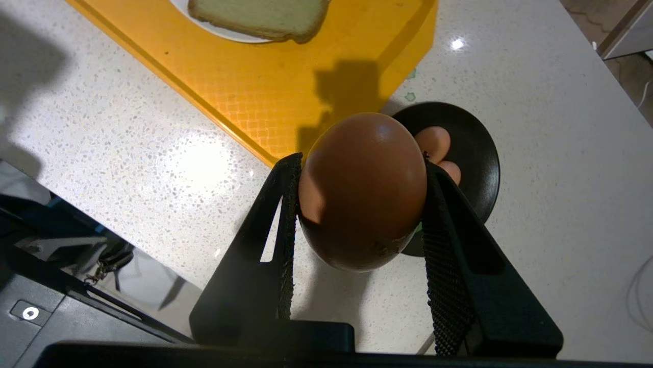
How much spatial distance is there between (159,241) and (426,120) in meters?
0.358

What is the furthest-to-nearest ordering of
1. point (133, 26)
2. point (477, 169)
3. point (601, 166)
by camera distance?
point (601, 166) → point (477, 169) → point (133, 26)

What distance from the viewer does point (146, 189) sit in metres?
0.374

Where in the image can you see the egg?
[362,192]

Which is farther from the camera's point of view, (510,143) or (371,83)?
(510,143)

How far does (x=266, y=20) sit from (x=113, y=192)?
256mm

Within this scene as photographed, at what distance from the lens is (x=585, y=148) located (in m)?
0.487

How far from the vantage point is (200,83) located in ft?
1.198

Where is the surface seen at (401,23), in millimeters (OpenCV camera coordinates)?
(88, -199, 401)

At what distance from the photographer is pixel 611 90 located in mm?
480

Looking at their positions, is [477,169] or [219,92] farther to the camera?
[477,169]

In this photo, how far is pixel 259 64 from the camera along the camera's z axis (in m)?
0.376

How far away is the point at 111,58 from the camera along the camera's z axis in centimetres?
34.4

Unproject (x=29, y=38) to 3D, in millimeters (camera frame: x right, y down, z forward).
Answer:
(-303, -148, 324)

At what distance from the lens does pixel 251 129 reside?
0.386 m

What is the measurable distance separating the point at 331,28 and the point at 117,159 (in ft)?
0.945

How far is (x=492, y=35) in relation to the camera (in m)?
0.427

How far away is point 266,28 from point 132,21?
142mm
